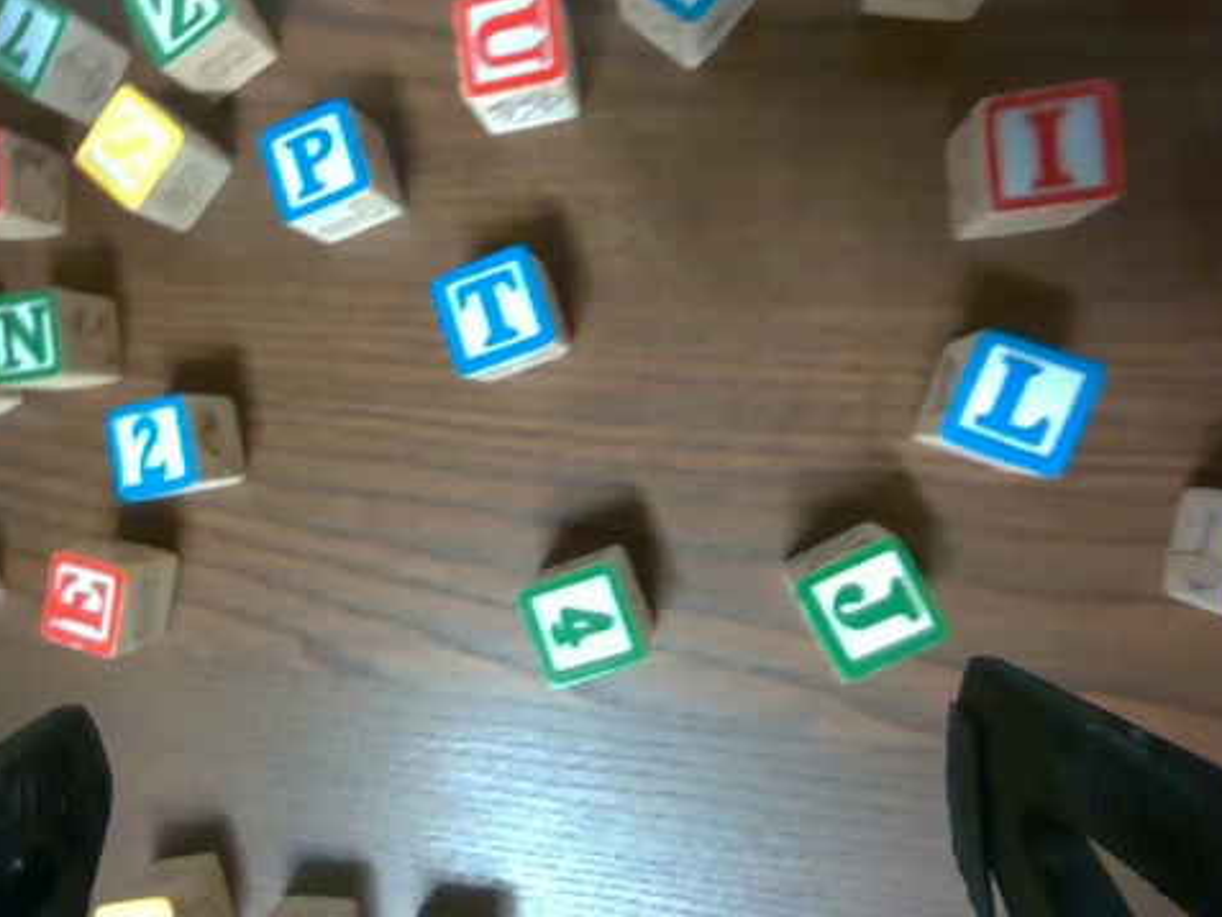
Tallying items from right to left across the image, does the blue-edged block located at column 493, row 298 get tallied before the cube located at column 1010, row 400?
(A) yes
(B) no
(B)

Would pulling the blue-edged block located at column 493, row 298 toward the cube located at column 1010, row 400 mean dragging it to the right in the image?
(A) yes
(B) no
(A)

